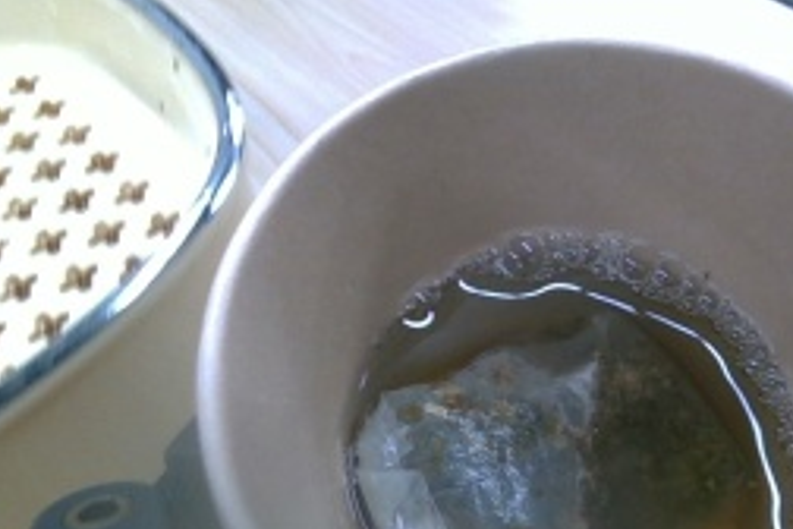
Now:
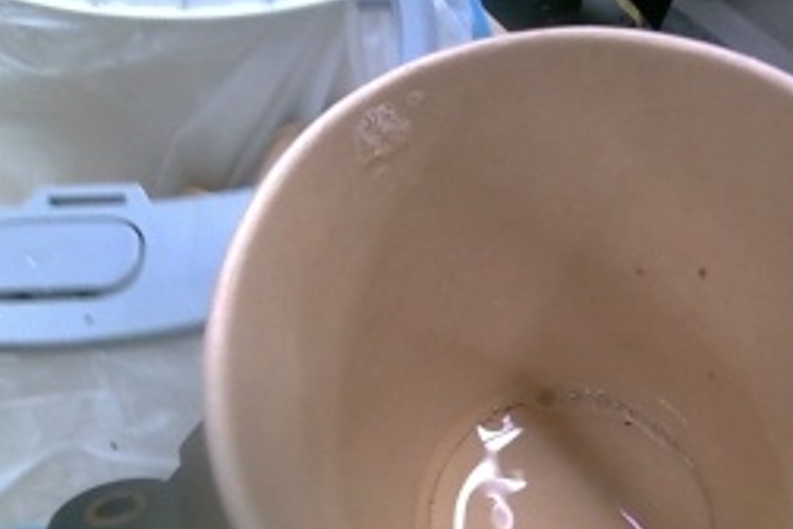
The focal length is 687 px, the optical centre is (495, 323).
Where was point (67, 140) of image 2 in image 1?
out of view
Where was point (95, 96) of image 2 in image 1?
out of view
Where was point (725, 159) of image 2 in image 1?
moved
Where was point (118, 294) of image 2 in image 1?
out of view
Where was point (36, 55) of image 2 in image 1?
out of view
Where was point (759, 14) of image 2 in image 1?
out of view
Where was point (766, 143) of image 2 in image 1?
moved
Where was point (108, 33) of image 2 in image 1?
out of view
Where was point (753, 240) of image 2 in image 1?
moved
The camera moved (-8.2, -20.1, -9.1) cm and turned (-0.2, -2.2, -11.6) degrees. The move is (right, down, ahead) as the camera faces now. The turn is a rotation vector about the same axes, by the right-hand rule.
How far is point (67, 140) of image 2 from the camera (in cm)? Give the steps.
Same point in image 1: out of view, so can't triangulate
Depth ≈ 29.7 cm
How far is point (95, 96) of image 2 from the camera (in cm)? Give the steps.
Same point in image 1: out of view, so can't triangulate
Depth ≈ 29.3 cm
